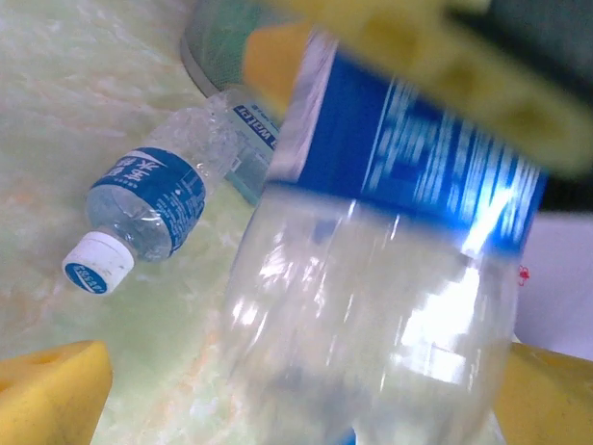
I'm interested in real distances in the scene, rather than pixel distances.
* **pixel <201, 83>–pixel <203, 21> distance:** 0.061 meters
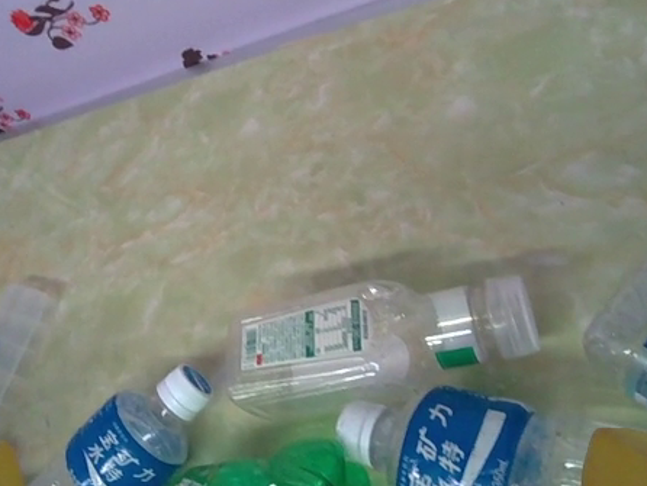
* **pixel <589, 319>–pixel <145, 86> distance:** 0.511 meters
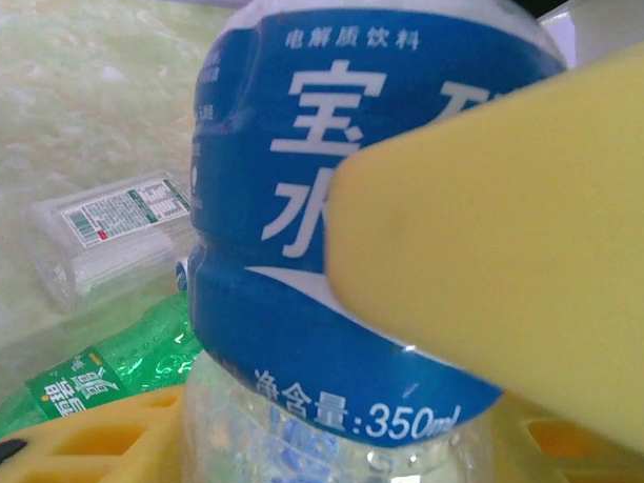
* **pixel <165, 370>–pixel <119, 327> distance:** 0.078 meters
